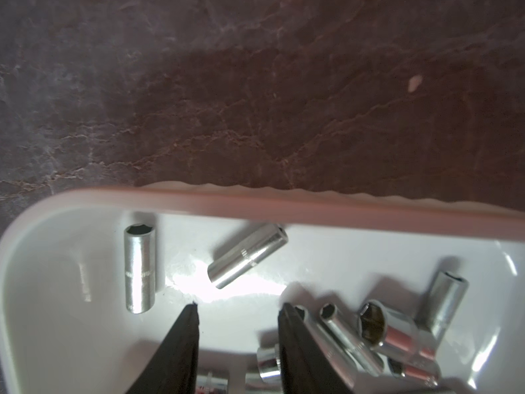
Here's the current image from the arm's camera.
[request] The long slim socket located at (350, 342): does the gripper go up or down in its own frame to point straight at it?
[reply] down
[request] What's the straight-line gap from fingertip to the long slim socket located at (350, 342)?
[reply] 7 cm
